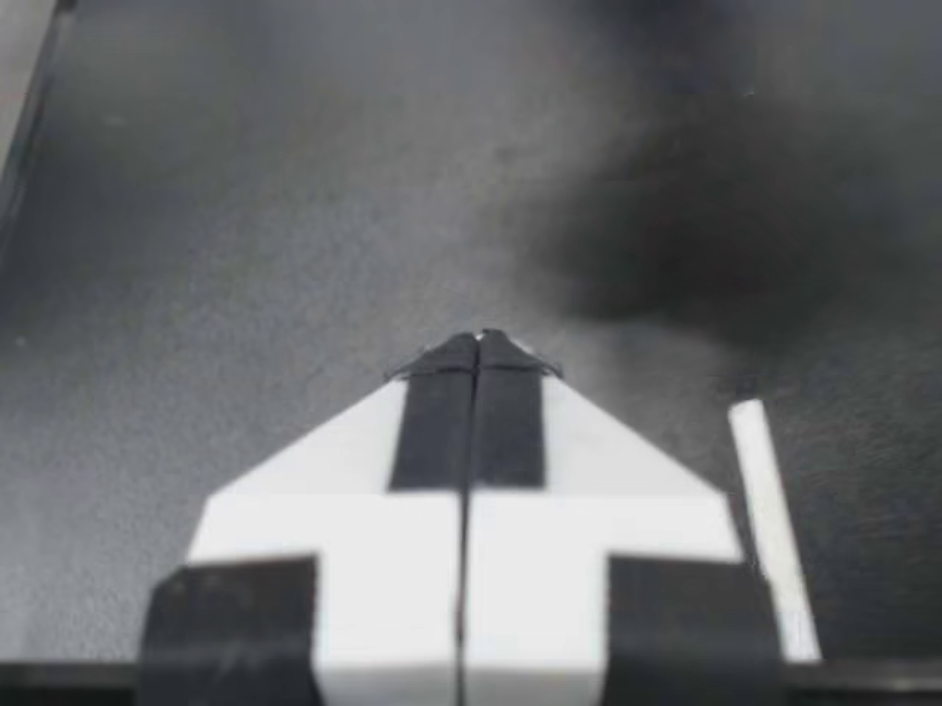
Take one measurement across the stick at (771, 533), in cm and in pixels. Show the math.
True size ≈ 1.2 cm
Edges: (754, 538), (793, 528)
Size in pixels = √((793 − 754)² + (538 − 528)²) = 40 px
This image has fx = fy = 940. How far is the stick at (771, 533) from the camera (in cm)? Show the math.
Distance = focal length × true size / size in pixels = 940 × 1.2 / 40 = 28.2 cm
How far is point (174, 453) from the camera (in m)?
0.353
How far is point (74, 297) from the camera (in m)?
0.414
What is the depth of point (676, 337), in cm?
32.5
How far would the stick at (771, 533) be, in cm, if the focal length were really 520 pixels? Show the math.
Distance = focal length × true size / size in pixels = 520 × 1.2 / 40 = 15.6 cm
